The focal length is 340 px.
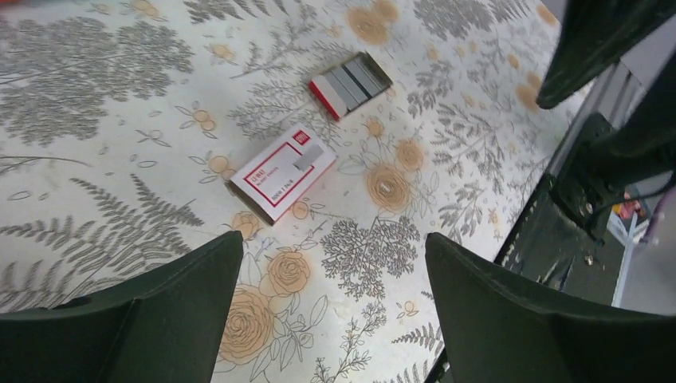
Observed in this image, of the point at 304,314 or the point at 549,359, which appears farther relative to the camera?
the point at 304,314

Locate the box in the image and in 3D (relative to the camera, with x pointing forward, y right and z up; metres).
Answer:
(281, 171), at (0.224, -0.038, 0.015)

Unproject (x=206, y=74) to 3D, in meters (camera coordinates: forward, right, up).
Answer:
(0.241, -0.094, 0.085)

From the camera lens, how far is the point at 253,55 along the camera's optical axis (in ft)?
0.869

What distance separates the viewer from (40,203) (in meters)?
0.174

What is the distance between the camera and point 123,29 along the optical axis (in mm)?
228

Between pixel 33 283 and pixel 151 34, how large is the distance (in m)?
0.170

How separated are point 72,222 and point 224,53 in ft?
0.498

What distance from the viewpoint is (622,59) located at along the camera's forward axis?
58.2cm

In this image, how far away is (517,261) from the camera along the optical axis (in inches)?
11.84

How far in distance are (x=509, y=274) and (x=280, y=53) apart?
0.246m

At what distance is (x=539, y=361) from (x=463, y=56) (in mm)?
386

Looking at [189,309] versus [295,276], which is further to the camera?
[295,276]

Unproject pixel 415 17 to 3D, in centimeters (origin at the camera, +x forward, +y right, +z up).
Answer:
(37.5, 8.4, 19.5)

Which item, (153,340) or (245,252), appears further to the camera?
(245,252)

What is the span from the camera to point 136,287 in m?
0.084

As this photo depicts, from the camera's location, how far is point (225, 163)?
22.4 centimetres

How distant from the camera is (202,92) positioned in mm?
235
